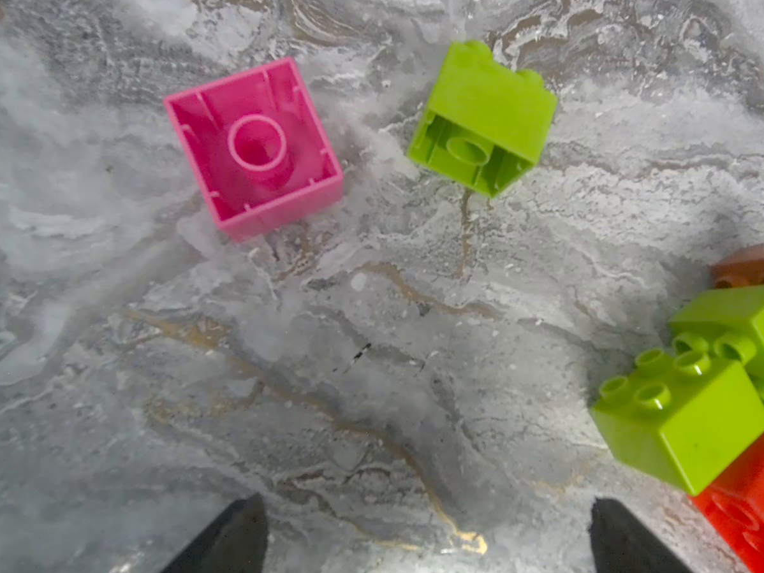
Operator: If you flipped this picture across its vertical axis, on which side of the lime brick at (481, 136) would the green brick at (753, 324) be: right or left?
(A) left
(B) right
Robot: (A) left
Operator: Counting items across the picture from one side, which side, left or right, should you count from for the green brick at (753, 324) to be counted before the lime brick at (481, 136)?
(A) right
(B) left
Robot: (A) right
